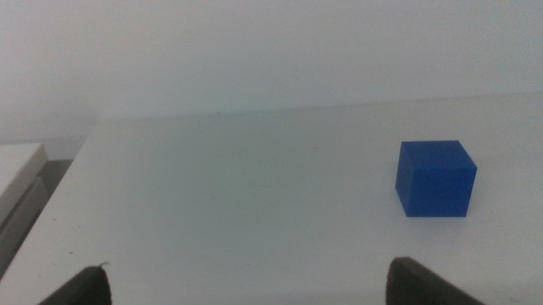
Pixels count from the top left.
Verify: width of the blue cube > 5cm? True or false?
true
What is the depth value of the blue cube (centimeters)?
The depth is 39cm.
